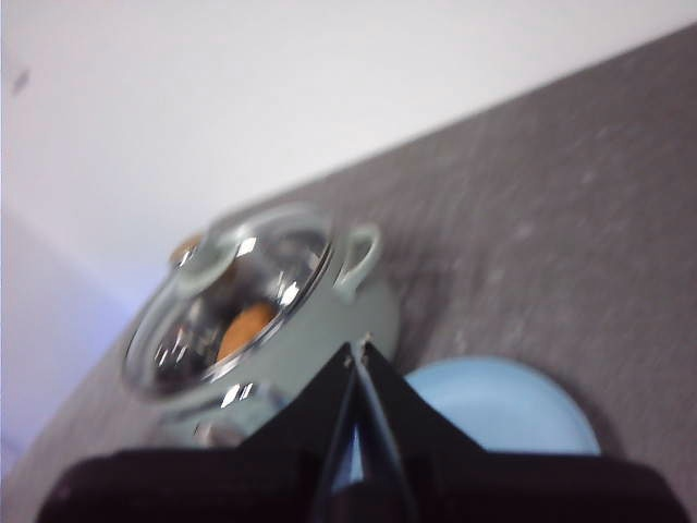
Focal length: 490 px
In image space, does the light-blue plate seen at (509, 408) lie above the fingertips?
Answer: No
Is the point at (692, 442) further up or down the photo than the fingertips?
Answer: Down
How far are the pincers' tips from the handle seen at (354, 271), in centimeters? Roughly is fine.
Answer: 26 centimeters
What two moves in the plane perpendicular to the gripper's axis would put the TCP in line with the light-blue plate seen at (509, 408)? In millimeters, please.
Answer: Right: 113 millimeters, down: 161 millimeters
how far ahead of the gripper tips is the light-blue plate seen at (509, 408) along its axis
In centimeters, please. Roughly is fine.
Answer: 18 centimeters
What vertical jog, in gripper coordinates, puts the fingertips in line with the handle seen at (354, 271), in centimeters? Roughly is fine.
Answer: Down: 8 centimeters
